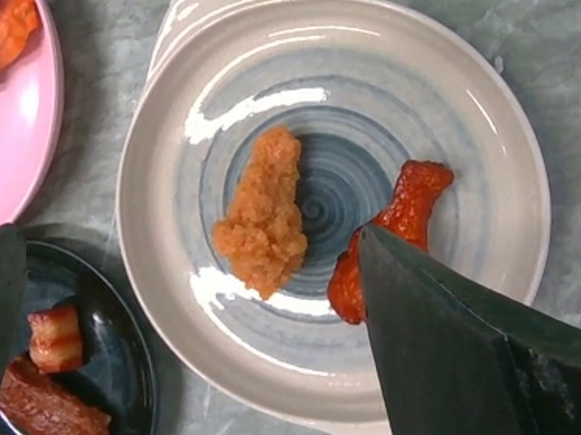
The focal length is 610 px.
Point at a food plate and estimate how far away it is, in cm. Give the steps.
Location: (378, 87)
Edges: (126, 142), (538, 280)
Span in pixels = sqrt((538 - 126)^2 + (280 - 142)^2) = 434 px
True span: about 18.4 cm
Depth = focal length * true span / span in pixels = 610 * 18.4 / 434 = 25.9 cm
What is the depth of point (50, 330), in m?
0.320
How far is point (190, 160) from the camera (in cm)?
29.7
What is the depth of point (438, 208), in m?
0.253
